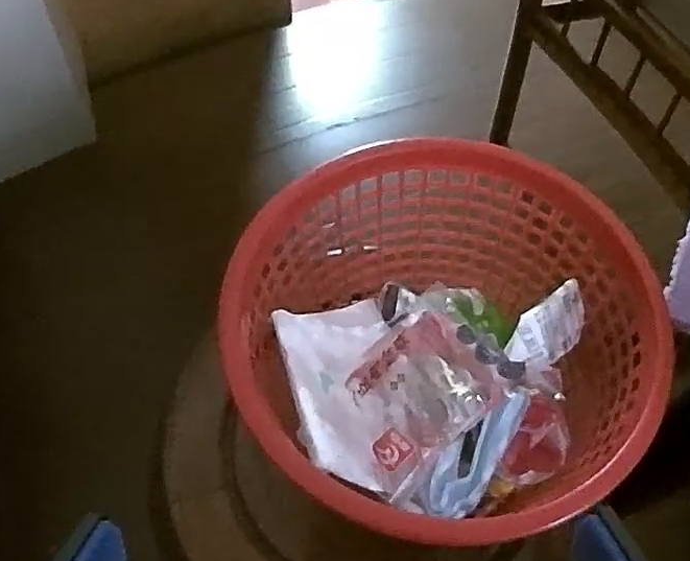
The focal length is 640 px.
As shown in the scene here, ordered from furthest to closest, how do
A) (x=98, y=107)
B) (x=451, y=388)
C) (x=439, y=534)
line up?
1. (x=98, y=107)
2. (x=451, y=388)
3. (x=439, y=534)

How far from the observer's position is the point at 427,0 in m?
1.511

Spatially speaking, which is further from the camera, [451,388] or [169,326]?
[169,326]

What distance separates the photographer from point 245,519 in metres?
0.413

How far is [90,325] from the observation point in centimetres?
90.8

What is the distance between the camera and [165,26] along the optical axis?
4.471 feet

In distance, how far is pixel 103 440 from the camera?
808 mm

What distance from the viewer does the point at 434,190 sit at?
355mm

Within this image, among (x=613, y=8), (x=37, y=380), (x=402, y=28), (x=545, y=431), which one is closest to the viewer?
(x=545, y=431)

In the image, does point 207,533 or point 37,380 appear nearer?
point 207,533

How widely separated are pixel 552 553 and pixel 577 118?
94.3 cm

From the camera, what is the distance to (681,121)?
698mm

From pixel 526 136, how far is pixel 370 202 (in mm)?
853

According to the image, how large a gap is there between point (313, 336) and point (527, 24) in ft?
2.456

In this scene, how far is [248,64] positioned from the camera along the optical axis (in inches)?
51.76

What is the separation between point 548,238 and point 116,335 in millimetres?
718

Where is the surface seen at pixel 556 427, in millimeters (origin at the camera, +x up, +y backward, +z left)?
(-78, -330, -116)

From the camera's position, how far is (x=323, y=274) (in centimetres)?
35.8

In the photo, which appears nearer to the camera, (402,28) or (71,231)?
(71,231)

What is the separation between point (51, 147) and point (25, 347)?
0.410 metres

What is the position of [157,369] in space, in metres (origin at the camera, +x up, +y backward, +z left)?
(-0.121, -0.866, 0.263)

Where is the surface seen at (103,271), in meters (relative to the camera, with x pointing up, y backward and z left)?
(0.020, -0.965, 0.379)

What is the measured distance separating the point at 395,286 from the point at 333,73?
39.09 inches
